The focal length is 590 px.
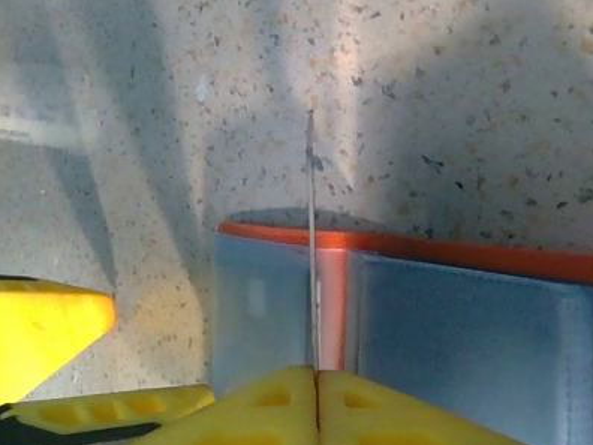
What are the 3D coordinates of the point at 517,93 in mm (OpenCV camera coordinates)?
(46, -27, 120)

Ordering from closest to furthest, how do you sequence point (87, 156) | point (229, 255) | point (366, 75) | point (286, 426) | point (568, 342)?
1. point (286, 426)
2. point (568, 342)
3. point (366, 75)
4. point (229, 255)
5. point (87, 156)

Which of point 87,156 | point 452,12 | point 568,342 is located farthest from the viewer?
point 87,156

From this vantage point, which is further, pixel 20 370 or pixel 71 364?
pixel 71 364

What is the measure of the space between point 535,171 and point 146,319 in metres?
0.185

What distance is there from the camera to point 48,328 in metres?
0.254

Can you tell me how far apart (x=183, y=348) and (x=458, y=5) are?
16.2 cm

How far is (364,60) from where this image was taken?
0.153 m

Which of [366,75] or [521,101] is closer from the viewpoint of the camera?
[521,101]

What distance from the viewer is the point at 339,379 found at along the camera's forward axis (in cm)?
8.7

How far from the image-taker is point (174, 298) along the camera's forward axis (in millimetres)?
236

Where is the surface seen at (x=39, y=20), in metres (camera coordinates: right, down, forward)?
(-0.166, -0.131, 0.374)

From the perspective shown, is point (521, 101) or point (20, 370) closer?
point (521, 101)

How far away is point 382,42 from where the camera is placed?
0.149 metres

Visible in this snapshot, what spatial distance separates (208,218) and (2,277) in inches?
4.14

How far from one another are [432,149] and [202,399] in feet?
0.339

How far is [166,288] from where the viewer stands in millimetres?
241

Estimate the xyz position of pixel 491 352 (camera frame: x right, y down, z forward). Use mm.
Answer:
(40, 26, 120)

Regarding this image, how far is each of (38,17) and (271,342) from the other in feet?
0.999

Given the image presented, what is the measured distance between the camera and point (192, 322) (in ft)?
0.738

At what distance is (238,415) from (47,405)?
0.102 meters

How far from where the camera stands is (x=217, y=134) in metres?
0.210

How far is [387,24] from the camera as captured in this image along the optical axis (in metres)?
0.147
